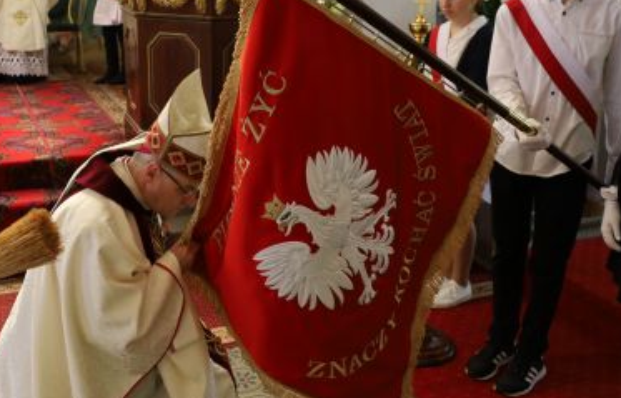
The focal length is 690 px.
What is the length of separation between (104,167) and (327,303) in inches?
29.6

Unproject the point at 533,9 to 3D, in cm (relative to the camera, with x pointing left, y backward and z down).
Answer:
(-83, -264, -71)

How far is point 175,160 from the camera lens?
186 centimetres

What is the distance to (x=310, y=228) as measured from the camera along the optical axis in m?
1.59

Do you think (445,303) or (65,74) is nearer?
(445,303)

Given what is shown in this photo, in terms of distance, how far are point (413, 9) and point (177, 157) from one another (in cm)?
360

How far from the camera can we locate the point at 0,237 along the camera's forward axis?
1540mm

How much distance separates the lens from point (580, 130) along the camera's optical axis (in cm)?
265

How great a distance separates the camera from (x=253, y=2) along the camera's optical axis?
152 cm

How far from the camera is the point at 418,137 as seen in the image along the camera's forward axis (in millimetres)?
1724

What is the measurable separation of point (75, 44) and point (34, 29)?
143 centimetres

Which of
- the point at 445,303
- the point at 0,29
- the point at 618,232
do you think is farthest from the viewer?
the point at 0,29

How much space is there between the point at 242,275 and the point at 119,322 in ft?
1.27

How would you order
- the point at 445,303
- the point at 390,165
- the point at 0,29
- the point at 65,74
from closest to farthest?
the point at 390,165, the point at 445,303, the point at 0,29, the point at 65,74

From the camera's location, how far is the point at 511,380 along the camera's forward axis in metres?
2.92

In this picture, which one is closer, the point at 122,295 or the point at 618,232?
the point at 122,295

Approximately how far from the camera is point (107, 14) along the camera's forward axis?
6652 mm

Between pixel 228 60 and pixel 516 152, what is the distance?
2251 mm

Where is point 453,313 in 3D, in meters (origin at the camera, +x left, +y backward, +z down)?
(-0.71, -3.58, 0.57)

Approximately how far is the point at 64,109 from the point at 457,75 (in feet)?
15.4

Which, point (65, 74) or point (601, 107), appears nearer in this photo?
point (601, 107)

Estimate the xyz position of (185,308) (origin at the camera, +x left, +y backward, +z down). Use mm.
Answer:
(346, -1911, 303)

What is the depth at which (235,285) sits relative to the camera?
1679 mm
